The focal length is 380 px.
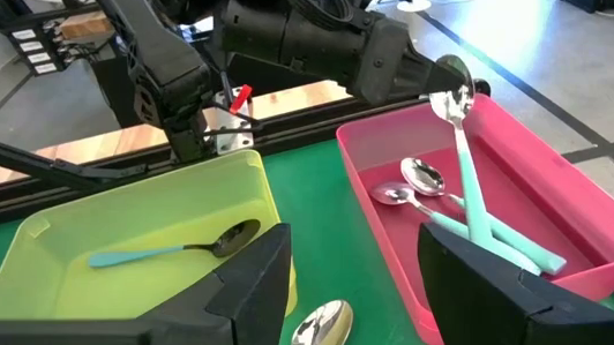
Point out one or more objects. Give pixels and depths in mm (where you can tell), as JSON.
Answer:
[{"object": "teal handle", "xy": [477, 199]}, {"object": "teal-green spoon", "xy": [468, 171]}, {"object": "metal bowl", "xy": [321, 327], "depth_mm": 295}]

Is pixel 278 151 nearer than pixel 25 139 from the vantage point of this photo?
Yes

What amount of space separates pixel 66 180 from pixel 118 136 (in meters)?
0.169

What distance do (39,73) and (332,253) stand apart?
5.261 feet

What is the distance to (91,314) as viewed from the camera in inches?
14.66

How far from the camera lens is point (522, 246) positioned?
320 mm

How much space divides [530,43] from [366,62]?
2.810m

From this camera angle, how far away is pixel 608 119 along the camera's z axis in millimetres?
1719

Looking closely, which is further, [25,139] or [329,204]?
[25,139]

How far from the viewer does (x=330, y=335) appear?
292 millimetres

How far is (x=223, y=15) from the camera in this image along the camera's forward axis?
0.296 meters

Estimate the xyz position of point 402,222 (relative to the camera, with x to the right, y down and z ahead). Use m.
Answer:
(0.101, 0.052, 0.392)

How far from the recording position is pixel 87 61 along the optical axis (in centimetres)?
143.7

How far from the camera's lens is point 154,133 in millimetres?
634

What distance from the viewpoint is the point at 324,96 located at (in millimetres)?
627

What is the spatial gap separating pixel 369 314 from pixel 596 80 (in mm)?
2379

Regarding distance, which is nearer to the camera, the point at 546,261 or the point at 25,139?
the point at 546,261

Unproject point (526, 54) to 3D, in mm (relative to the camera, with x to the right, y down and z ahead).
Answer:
(1432, -767, 2360)
